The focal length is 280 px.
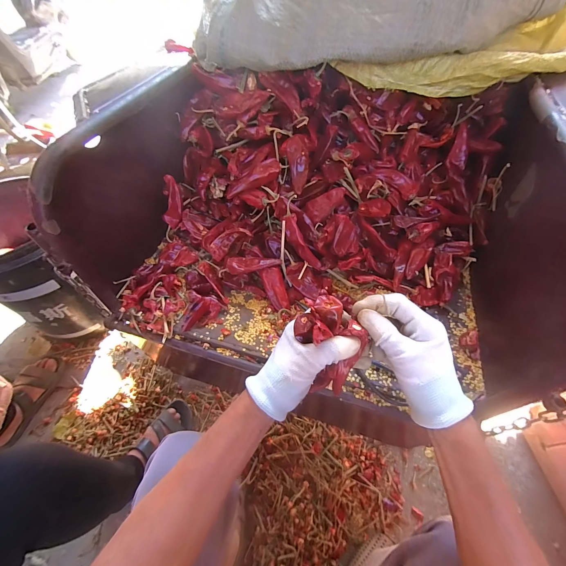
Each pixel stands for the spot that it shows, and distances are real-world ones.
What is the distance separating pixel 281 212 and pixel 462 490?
388 mm

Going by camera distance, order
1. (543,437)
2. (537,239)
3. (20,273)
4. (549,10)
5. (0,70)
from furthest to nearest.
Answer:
(0,70) > (543,437) > (20,273) > (549,10) > (537,239)

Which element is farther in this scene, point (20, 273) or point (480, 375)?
point (20, 273)

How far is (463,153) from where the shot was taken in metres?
0.448

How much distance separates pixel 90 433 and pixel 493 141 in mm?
1061

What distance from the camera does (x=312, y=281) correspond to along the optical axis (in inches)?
16.89

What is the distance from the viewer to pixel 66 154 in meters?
0.305

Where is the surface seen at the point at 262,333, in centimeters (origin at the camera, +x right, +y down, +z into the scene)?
(-2.9, 7.3, 40.4)

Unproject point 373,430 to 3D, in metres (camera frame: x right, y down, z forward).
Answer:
(0.235, 0.381, 0.722)

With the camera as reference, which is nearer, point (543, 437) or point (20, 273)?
point (20, 273)

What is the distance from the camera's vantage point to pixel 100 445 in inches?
27.48

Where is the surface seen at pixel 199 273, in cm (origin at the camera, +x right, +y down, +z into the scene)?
(-13.3, -1.5, 44.4)

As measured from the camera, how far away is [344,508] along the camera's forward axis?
627mm

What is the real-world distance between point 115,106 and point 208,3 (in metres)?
0.228

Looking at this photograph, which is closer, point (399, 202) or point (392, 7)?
point (392, 7)

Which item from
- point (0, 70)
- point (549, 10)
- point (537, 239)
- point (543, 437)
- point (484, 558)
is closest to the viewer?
point (484, 558)

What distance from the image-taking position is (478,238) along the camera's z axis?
0.447m

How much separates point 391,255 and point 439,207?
103 mm

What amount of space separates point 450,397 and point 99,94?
1.811 ft

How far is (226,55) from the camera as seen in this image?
39.2 centimetres

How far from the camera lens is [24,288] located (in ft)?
2.004

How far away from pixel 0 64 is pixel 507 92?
2392mm

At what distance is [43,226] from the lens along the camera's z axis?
29.7cm
